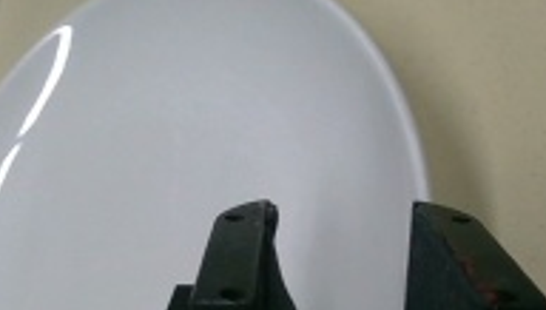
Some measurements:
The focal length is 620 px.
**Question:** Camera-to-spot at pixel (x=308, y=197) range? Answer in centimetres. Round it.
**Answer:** 16 centimeters or so.

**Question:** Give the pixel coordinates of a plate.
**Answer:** (x=163, y=211)

